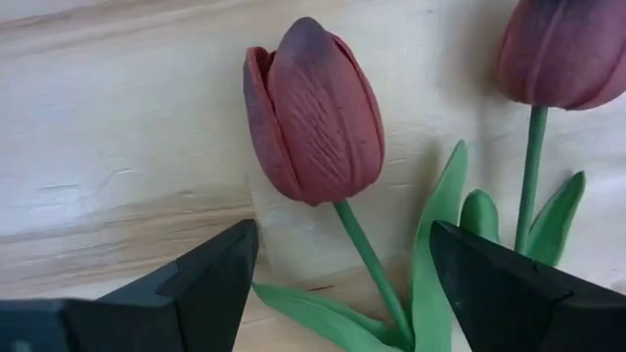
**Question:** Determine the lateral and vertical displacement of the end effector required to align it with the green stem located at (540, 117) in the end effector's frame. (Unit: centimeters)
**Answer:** right 6 cm and up 4 cm

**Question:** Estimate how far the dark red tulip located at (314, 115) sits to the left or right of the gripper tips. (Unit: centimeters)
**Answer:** left 1 cm

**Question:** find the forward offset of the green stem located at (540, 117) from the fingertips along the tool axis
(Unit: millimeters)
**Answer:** approximately 5 mm

